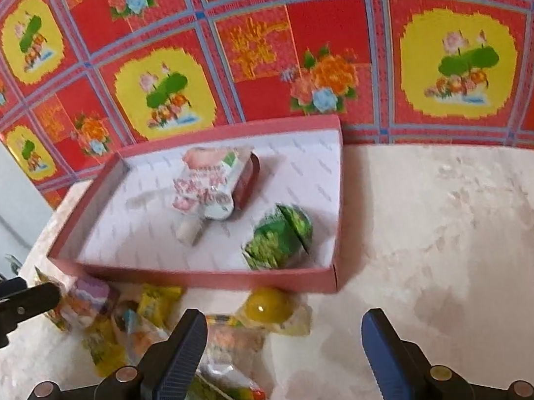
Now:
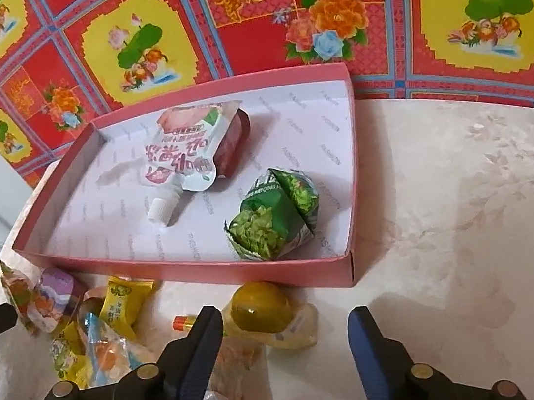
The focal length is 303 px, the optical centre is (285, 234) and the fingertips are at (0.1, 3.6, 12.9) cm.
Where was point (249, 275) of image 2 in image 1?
[259, 282]
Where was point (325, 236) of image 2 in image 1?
[316, 255]
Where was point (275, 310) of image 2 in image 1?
[279, 308]
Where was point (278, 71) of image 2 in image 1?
[283, 120]
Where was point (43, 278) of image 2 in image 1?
[77, 284]
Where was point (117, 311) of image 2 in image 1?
[152, 310]
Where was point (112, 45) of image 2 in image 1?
[142, 87]
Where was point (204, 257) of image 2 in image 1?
[223, 270]
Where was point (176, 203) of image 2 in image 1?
[199, 228]
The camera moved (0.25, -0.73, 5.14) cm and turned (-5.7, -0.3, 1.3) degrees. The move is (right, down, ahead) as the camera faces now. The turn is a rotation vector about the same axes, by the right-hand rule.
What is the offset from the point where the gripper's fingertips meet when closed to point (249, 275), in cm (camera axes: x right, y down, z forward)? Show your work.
In image 1: (259, 282)
Lens distortion: small
With the camera's turn undone = (259, 282) rotated by (5.7, 0.3, -1.3) degrees = (262, 252)
Parallax in y = 252 - 275 = -23 px
Pixels from centre = 252 - 234 = 18 px
Depth = (focal length * move down - pixels from centre * move ahead) / parallax = (303 * (-0.73) - 18 * 5.14) / (-23) = (-221.19 - 92.52) / (-23) = -313.71 / (-23) = 13.6 cm
Right of the camera = (x - centre x) * depth / focal length = (249 - 285) * 13.6 / 303 = -1.6 cm
Down from the camera = (y - centre y) * depth / focal length = (275 - 234) * 13.6 / 303 = 1.8 cm
From the fingertips = (right, down, depth) - fingertips = (-1.6, 1.8, 13.6) - (0.1, 3.6, 12.9) = (-1.7, -1.8, 0.7) cm
Between the fingers? maybe
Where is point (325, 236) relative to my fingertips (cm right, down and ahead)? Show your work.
In image 1: (316, 255)
Lens distortion: too large to triangulate
Depth ~ 16.0 cm
Right of the camera = (x - centre x) * depth / focal length = (325 - 285) * 16.0 / 303 = 2.1 cm
Down from the camera = (y - centre y) * depth / focal length = (236 - 234) * 16.0 / 303 = 0.1 cm
From the fingertips = (right, down, depth) - fingertips = (2.1, 0.1, 16.0) - (0.1, 3.6, 12.9) = (2.0, -3.5, 3.1) cm
Between the fingers? no
